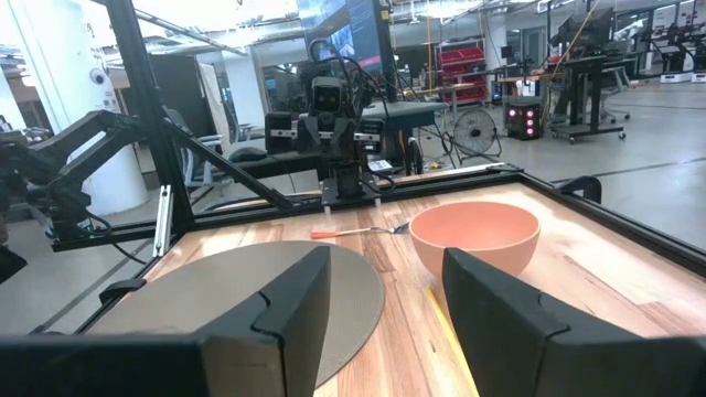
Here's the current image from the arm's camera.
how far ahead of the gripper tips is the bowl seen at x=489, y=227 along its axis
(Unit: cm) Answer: Around 34.3 centimetres
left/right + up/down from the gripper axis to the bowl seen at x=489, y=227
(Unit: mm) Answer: 167 millimetres to the right; 149 millimetres down
